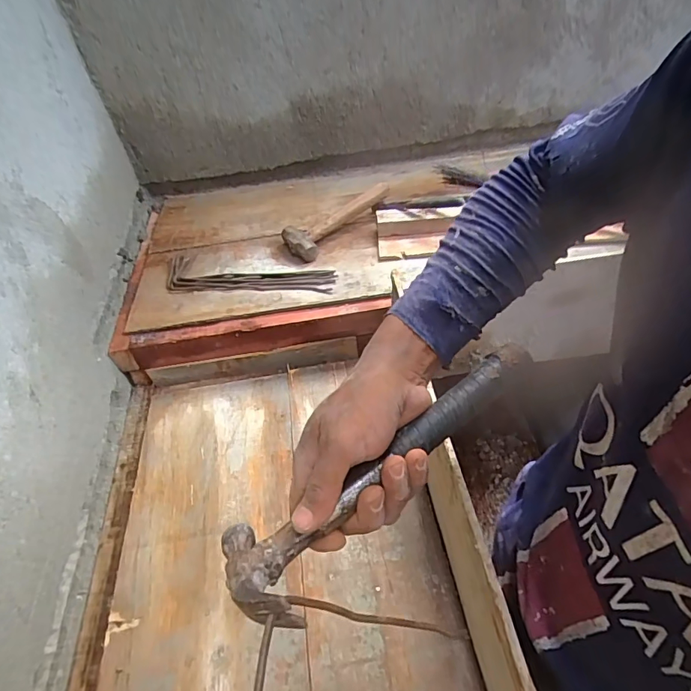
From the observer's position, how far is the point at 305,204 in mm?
1019

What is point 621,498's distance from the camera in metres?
0.272

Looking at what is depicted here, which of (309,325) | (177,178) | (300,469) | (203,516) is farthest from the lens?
(177,178)

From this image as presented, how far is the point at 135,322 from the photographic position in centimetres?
81.6

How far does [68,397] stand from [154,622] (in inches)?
12.62

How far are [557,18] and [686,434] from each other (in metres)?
0.964

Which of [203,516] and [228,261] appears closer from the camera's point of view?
[203,516]

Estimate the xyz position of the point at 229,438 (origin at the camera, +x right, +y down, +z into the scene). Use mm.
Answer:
(-189, 152, 761)

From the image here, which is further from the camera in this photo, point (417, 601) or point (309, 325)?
point (309, 325)

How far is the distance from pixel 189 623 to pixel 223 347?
0.416 m

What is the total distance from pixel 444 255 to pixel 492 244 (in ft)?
0.127

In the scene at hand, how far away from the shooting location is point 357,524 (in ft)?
1.056

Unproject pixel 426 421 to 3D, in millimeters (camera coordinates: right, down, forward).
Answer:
(59, 56, 344)

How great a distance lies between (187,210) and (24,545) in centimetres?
74.8

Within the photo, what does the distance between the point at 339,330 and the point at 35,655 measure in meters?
0.580

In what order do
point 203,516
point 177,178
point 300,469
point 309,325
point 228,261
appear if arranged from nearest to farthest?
point 300,469
point 203,516
point 309,325
point 228,261
point 177,178

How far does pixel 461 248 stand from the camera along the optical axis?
15.04 inches

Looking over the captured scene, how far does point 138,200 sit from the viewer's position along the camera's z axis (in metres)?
1.053

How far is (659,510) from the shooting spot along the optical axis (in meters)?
0.251

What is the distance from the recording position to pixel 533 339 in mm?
890

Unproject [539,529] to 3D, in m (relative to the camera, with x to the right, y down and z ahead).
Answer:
(0.158, 0.150, 0.381)

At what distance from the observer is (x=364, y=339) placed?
835 millimetres
